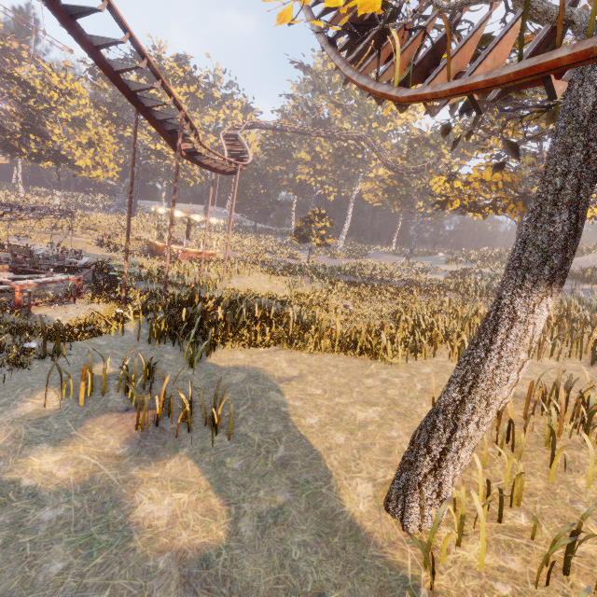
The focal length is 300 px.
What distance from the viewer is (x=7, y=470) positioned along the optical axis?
4934 millimetres

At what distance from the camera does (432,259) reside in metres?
49.8

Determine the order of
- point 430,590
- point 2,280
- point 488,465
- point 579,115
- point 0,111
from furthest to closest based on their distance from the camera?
point 0,111 > point 2,280 > point 488,465 > point 430,590 > point 579,115

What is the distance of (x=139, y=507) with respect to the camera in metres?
4.71

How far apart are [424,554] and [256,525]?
247 centimetres

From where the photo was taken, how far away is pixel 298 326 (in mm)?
13867

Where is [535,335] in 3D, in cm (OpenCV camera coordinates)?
(291, 45, 366)

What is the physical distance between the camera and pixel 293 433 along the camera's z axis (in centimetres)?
689

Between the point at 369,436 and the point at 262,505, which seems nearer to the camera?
the point at 262,505

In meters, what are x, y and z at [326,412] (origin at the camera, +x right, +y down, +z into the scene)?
(0.74, 2.96, 7.73)

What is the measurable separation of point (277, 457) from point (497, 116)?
24027mm

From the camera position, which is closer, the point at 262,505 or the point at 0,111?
the point at 262,505

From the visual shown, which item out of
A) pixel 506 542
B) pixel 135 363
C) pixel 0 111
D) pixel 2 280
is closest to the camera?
pixel 506 542

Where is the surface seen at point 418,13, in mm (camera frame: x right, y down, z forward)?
(2306, -5482, 5742)

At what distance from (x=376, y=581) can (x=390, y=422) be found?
3.72m

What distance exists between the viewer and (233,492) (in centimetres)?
521

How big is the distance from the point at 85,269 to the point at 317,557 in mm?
23673

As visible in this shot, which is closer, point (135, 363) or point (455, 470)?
point (455, 470)

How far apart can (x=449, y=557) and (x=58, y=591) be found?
16.6 ft

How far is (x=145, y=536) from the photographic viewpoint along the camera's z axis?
4.30 metres

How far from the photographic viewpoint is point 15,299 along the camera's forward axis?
13125mm

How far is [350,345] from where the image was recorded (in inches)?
480

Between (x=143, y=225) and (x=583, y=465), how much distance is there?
190 ft
